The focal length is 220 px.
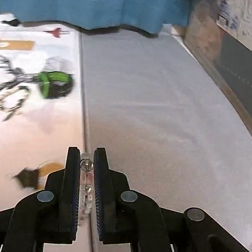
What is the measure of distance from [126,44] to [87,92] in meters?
0.27

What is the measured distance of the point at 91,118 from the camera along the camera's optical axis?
1.172 ft

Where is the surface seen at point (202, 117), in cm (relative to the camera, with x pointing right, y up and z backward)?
(15.1, 1.3, -41.5)

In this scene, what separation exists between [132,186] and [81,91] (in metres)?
0.21

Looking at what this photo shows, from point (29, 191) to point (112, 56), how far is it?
15.42 inches

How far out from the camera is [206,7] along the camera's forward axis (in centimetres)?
53.3

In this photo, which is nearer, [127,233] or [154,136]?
[127,233]

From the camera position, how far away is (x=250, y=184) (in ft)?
1.05

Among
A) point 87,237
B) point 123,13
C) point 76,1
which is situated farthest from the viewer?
point 123,13

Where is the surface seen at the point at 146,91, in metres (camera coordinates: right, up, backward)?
(0.042, 0.070, -0.445)

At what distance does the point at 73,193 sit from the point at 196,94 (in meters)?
0.44

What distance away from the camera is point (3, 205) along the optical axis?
0.716 feet

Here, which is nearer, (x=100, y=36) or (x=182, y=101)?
(x=182, y=101)

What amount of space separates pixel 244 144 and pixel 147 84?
0.792 feet

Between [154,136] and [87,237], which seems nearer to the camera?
[87,237]

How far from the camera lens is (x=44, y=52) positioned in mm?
482

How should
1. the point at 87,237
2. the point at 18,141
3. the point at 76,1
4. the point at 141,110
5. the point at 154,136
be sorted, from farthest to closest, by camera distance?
the point at 76,1 > the point at 141,110 > the point at 154,136 > the point at 18,141 > the point at 87,237

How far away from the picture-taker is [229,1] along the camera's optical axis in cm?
41.8

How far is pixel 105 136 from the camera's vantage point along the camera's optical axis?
0.34 m

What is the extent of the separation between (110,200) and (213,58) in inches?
22.19

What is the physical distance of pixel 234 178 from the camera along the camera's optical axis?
32.4 centimetres

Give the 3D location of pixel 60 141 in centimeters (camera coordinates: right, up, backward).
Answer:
(-9.4, -2.4, -30.9)

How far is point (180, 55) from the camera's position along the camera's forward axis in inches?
23.94
